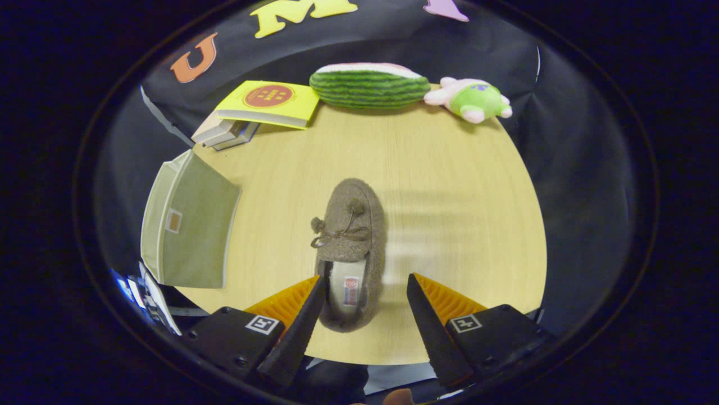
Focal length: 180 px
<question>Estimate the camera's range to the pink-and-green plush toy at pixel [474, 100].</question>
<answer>approx. 0.272 m</answer>
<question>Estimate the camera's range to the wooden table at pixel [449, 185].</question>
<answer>approx. 0.290 m</answer>
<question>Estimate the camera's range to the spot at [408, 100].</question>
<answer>approx. 0.336 m</answer>
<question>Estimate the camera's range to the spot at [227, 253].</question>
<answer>approx. 0.285 m</answer>
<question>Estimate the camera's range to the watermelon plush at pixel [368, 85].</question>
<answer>approx. 0.294 m</answer>
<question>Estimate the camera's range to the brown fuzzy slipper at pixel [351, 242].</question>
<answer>approx. 0.203 m</answer>
